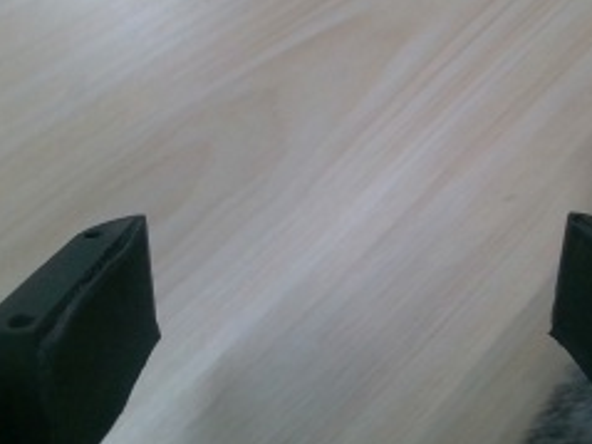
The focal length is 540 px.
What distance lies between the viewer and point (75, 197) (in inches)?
6.44

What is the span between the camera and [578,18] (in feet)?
0.646

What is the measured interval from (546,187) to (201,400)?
0.391ft

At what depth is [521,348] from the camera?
14.4 cm

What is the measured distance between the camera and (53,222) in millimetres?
160

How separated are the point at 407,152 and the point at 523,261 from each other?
4.8 cm

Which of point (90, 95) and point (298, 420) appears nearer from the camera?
point (298, 420)

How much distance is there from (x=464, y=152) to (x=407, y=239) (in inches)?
1.46

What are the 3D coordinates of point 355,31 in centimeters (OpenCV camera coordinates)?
(2.2, -7.0, 19.5)

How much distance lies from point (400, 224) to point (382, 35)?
0.076m

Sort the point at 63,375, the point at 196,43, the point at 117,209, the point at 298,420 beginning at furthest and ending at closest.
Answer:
the point at 196,43 → the point at 117,209 → the point at 298,420 → the point at 63,375

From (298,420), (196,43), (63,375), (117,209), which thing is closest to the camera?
(63,375)

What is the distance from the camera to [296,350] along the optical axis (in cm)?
14.4

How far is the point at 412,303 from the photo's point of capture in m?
0.149

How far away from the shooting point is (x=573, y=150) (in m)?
0.171

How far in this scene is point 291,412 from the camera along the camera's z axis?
0.137 m

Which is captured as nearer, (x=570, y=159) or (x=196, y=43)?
(x=570, y=159)

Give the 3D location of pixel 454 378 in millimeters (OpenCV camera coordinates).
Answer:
(41, 41, 140)

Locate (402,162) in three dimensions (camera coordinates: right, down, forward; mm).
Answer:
(34, -19, 169)

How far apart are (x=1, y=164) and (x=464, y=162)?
0.146 metres

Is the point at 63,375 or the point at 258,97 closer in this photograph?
the point at 63,375

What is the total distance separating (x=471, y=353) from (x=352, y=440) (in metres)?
0.039

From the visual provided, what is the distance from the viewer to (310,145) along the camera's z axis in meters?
0.173
